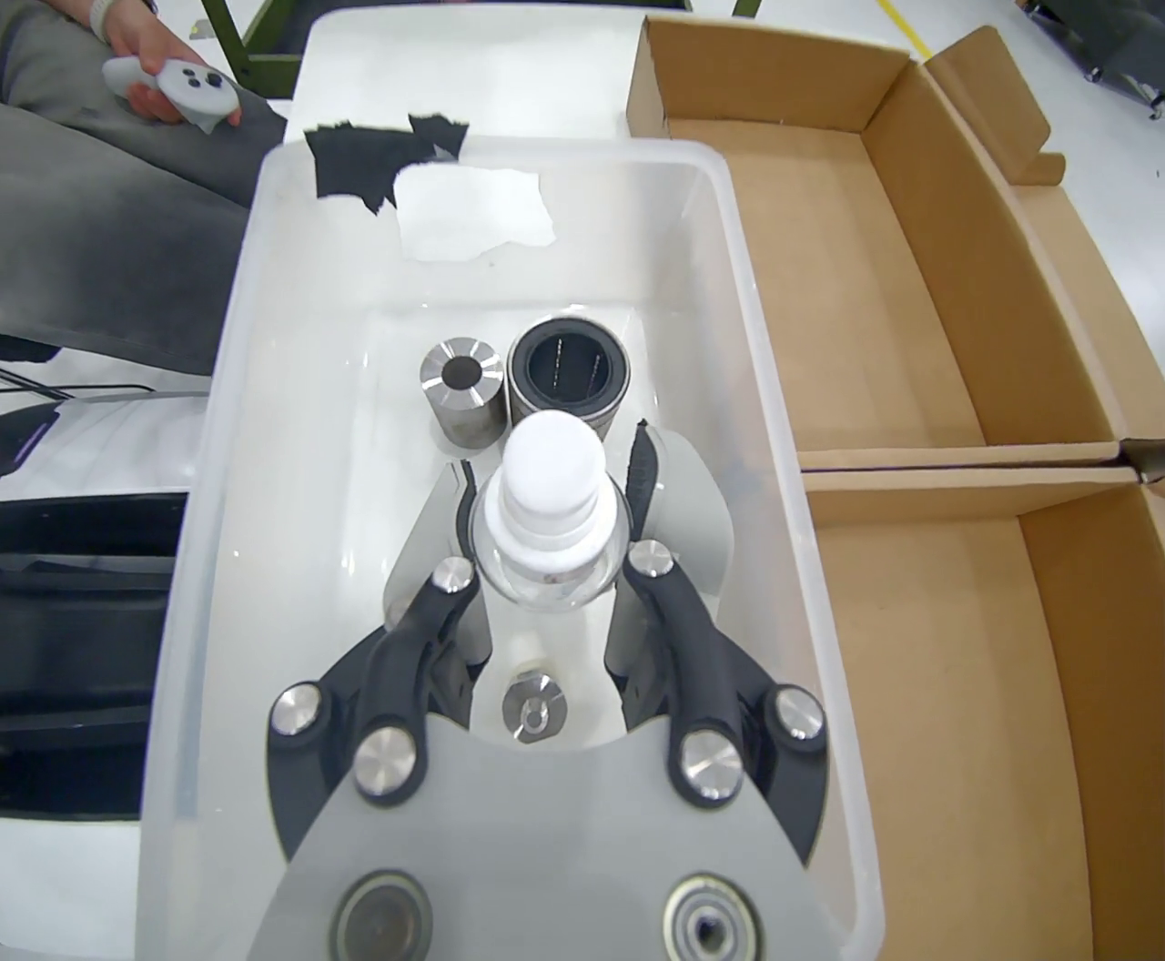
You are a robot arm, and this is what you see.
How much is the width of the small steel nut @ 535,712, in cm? My estimate is 2.4cm.
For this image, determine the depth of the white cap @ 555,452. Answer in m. About 0.080m.
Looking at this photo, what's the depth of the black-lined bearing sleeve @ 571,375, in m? It's about 0.204m away.
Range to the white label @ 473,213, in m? It's roughly 0.211m from the lens.
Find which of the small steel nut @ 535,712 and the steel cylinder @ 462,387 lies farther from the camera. The steel cylinder is deeper.
